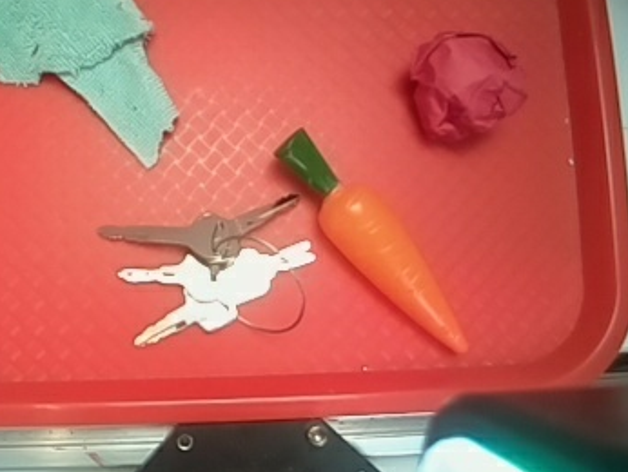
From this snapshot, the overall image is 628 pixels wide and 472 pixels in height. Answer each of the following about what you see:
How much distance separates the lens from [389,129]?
11.86 inches

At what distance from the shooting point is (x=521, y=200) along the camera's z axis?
12.23 inches

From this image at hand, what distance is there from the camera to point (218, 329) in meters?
0.275

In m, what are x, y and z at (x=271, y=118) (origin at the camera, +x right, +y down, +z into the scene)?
(-0.020, -0.056, 0.291)

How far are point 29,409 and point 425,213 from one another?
20.5cm

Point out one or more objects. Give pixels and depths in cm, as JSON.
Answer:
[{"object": "carrot", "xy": [382, 244], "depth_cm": 27.1}]

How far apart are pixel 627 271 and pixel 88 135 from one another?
0.862 feet

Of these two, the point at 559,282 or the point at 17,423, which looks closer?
the point at 17,423

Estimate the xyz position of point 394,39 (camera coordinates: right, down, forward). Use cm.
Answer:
(4.0, -9.6, 30.7)

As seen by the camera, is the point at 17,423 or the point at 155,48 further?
the point at 155,48

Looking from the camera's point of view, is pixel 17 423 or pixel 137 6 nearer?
pixel 17 423

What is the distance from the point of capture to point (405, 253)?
0.274m

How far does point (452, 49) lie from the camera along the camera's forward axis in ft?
0.898

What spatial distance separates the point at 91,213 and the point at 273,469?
14.2cm

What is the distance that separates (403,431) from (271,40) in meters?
0.197

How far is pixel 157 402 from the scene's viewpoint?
0.255 metres

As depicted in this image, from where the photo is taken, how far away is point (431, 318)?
27.8cm

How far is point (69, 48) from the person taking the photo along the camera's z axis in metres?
0.263
